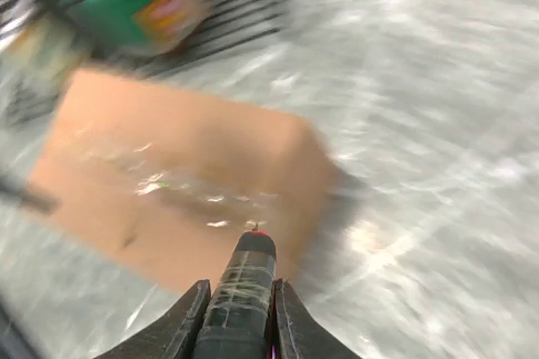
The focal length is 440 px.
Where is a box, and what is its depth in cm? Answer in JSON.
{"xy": [158, 170], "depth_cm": 37.1}
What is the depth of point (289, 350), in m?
0.09
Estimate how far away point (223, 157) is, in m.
0.34
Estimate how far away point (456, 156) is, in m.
0.37
